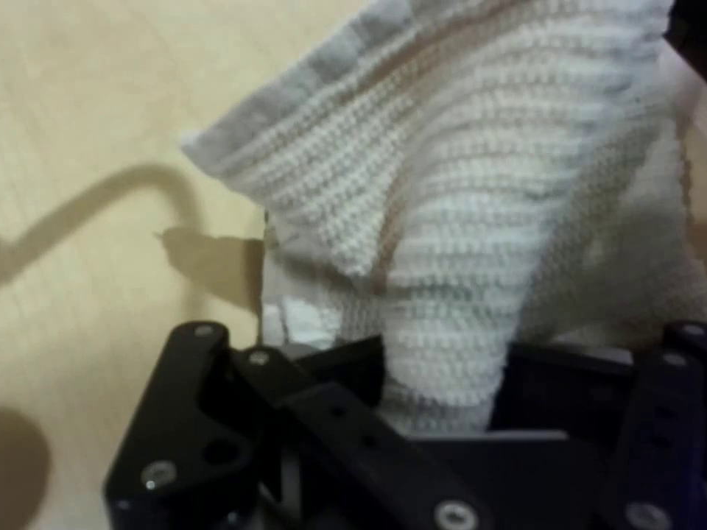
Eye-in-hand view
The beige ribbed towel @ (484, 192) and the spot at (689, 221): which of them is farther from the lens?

the spot at (689, 221)

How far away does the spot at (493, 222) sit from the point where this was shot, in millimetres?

118 millimeters

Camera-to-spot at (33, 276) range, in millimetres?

161 millimeters

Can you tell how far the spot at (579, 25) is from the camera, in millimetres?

114 millimeters

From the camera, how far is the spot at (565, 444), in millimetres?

94 millimeters

